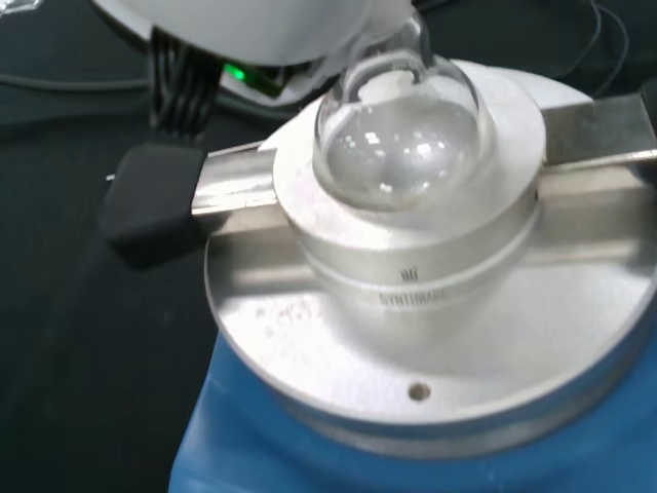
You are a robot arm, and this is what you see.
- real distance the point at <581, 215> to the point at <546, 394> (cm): 5.8
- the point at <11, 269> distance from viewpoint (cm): 36.9
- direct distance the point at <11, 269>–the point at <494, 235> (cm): 30.6
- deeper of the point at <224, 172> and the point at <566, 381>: point at <224, 172>
